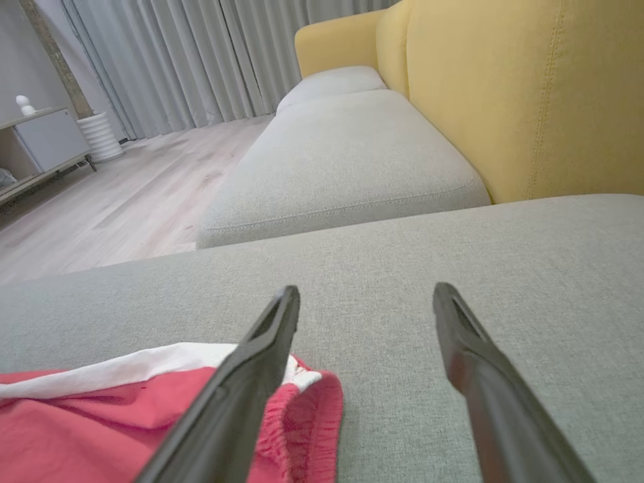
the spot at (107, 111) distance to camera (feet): 12
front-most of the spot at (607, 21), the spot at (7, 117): spot at (607, 21)
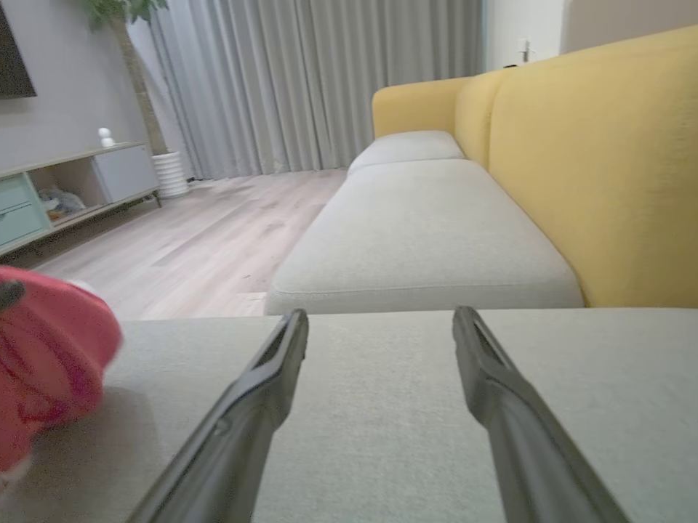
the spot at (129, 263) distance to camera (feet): 6
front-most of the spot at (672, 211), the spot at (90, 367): spot at (90, 367)
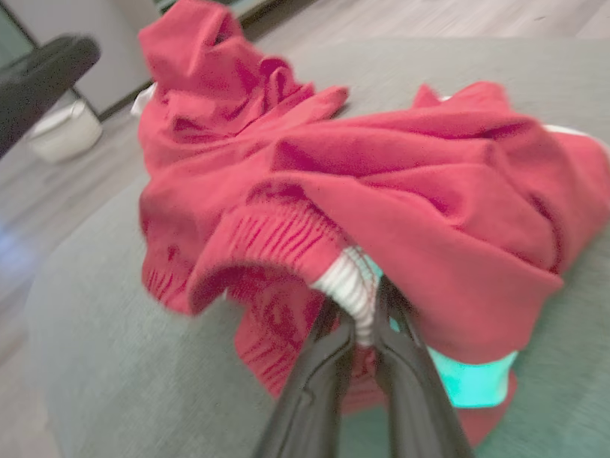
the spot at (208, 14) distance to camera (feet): 1
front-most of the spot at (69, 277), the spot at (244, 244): spot at (244, 244)
